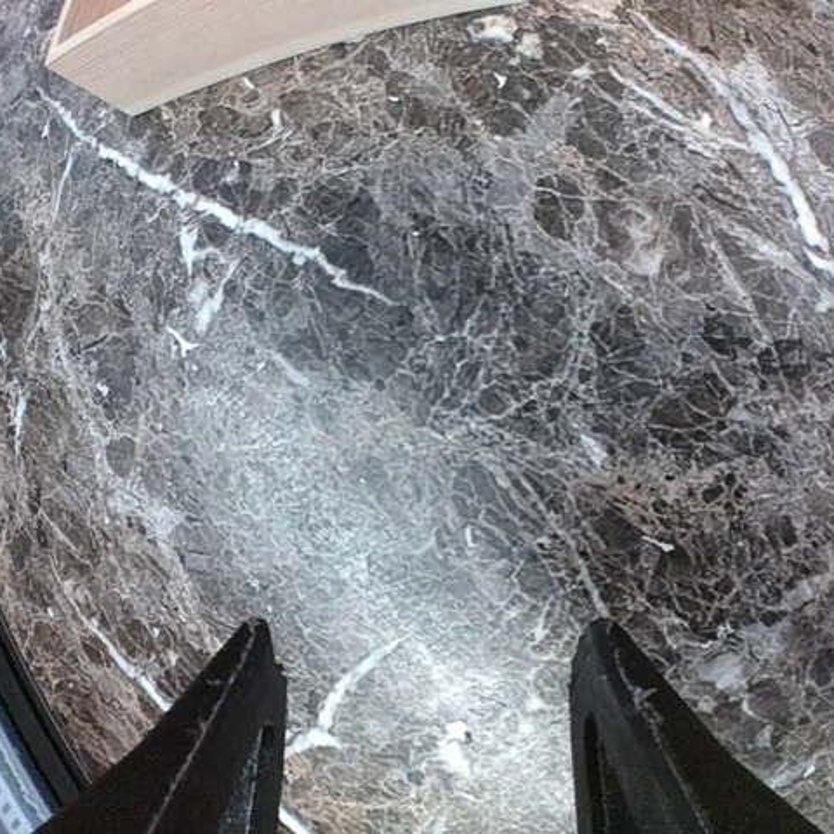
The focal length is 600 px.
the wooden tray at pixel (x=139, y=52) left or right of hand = left
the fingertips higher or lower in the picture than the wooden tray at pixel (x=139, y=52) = lower
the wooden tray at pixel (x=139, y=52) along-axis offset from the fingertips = 17.2 cm
